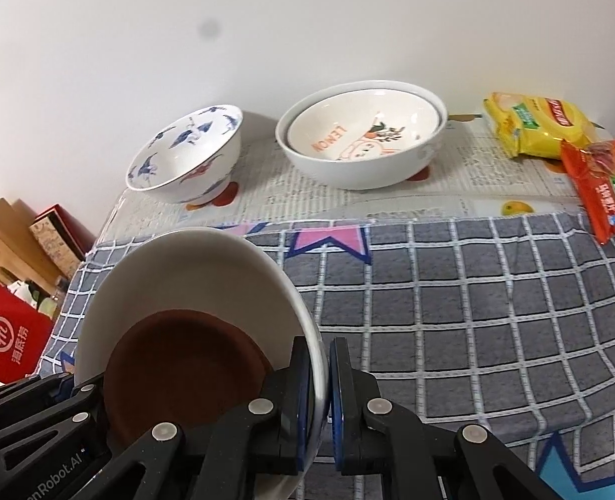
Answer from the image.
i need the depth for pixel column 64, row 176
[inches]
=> Depth: 21.1 inches.
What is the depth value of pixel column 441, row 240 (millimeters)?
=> About 270 millimeters.
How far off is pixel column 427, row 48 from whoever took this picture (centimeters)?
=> Estimated at 33.8 centimeters.
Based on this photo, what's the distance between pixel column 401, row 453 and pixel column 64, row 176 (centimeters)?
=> Somewhere around 78.9 centimeters.
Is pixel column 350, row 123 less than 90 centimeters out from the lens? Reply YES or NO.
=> YES
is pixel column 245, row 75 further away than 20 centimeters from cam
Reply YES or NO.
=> YES
